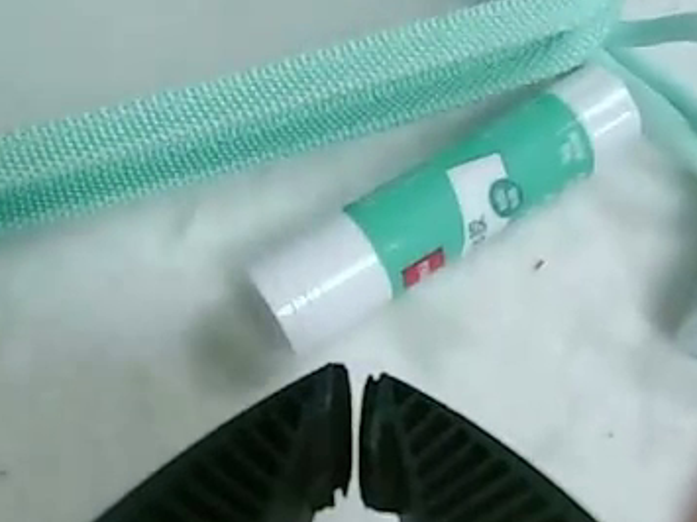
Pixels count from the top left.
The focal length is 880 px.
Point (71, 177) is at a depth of 166 millimetres.
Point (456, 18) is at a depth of 163 millimetres.
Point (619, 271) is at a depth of 180 millimetres.
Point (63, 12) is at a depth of 196 millimetres.
